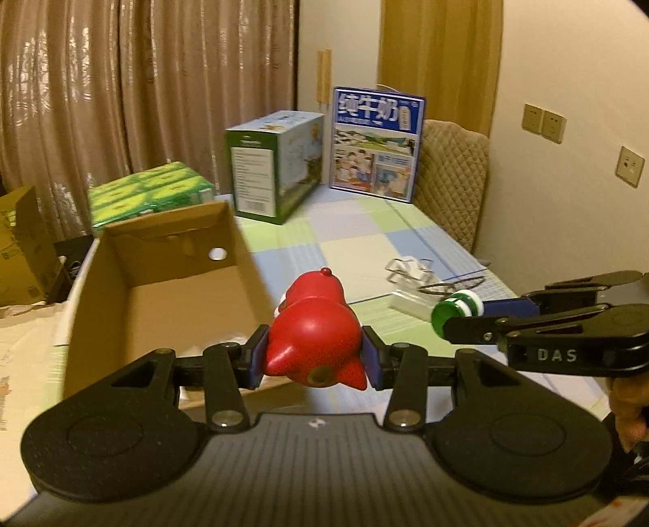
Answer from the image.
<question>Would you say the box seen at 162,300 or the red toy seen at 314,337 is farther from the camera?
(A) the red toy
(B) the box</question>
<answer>B</answer>
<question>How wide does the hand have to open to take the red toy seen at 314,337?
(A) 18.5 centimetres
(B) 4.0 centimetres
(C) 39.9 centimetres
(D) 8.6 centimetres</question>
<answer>B</answer>
